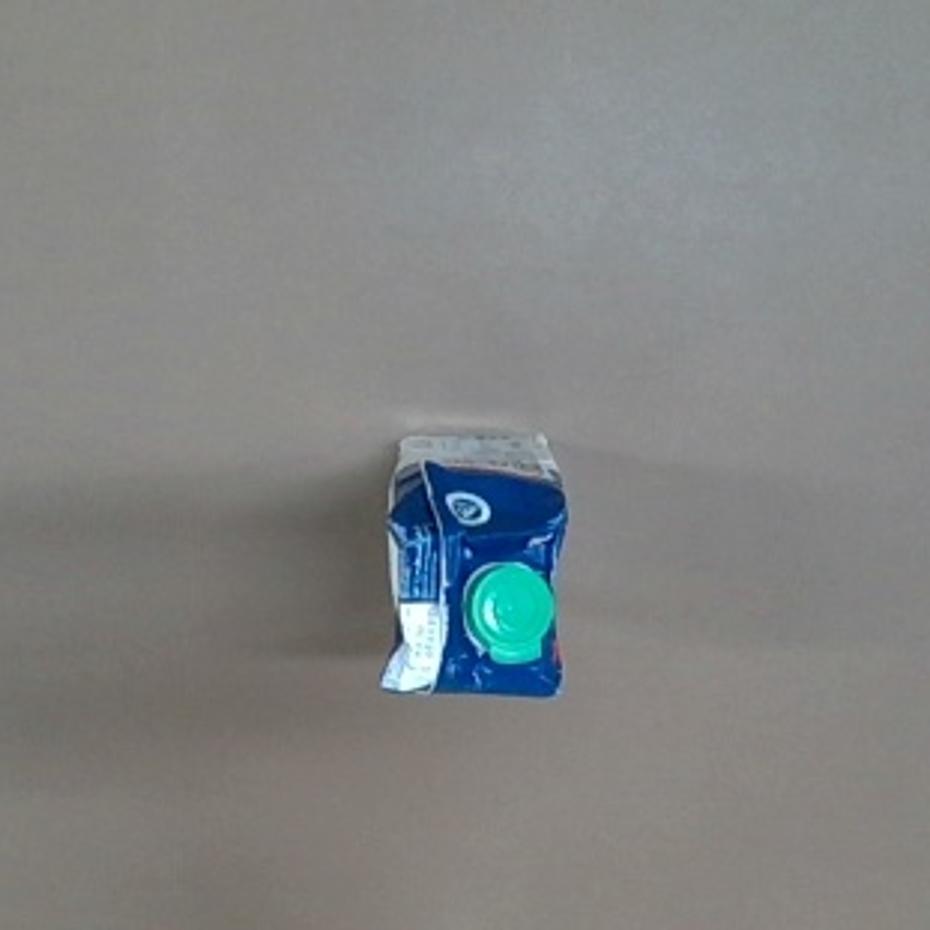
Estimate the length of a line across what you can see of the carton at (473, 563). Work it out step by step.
True span ≈ 6.0 cm
Endpoints: (393, 561), (558, 566)
Span in the image = sqrt((558 - 393)^2 + (566 - 561)^2) = 165 px
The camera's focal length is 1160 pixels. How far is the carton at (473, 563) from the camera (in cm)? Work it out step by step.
Depth = focal length * true span / span in the image = 1160 * 6.0 / 165 = 42.2 cm
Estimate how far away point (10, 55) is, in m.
0.566
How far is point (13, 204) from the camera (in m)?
0.581
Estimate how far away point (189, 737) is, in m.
0.640
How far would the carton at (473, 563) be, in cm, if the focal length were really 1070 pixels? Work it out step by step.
Depth = focal length * true span / span in the image = 1070 * 6.0 / 165 = 38.9 cm
